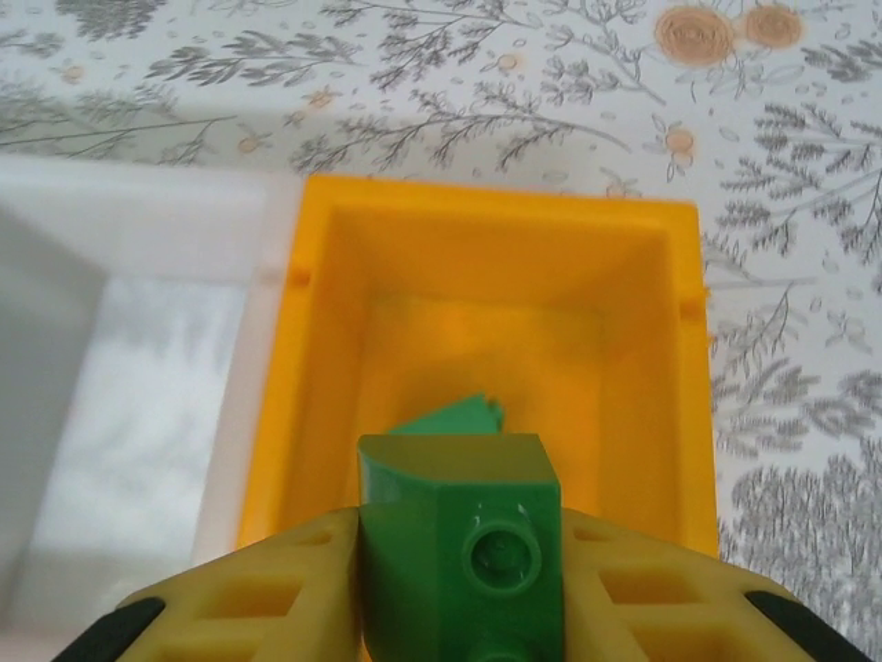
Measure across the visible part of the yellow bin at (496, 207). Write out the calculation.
Real size ~ 12.0 cm
Edge pixels: (271, 361), (709, 368)
Size in the image = sqrt((709 - 271)**2 + (368 - 361)**2) = 438 px
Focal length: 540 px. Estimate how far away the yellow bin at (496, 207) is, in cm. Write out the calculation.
Depth = focal length * real size / size in the image = 540 * 12.0 / 438 = 14.8 cm
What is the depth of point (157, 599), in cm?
6.4
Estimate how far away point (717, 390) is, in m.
0.222
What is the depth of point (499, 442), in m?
0.087
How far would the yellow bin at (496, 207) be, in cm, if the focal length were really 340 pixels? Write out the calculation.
Depth = focal length * real size / size in the image = 340 * 12.0 / 438 = 9.3 cm
